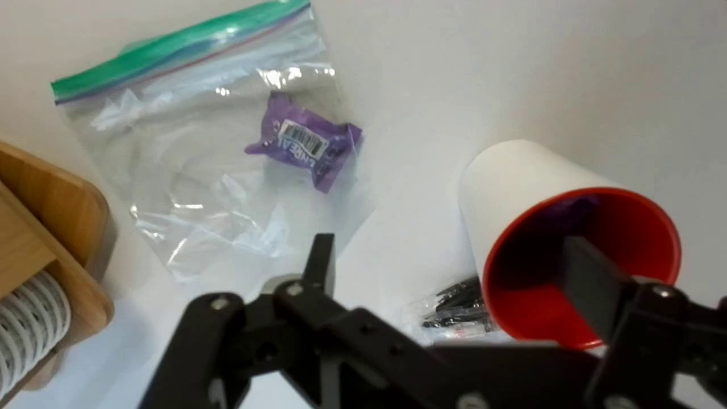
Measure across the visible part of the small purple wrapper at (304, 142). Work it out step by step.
Real size ≈ 5.8 cm
Opposite edges: (262, 121), (345, 162)
Apparent size = √((345 − 262)² + (162 − 121)²) = 93 px
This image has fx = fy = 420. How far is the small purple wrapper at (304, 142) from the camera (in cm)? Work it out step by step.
Distance = focal length × real size ÷ apparent size = 420 × 5.8 ÷ 93 = 26.2 cm
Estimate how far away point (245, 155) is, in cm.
27.9
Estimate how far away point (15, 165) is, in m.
0.28
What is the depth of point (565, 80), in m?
0.26
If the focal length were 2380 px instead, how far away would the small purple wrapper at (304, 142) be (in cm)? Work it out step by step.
Distance = focal length × real size ÷ apparent size = 2380 × 5.8 ÷ 93 = 148.4 cm
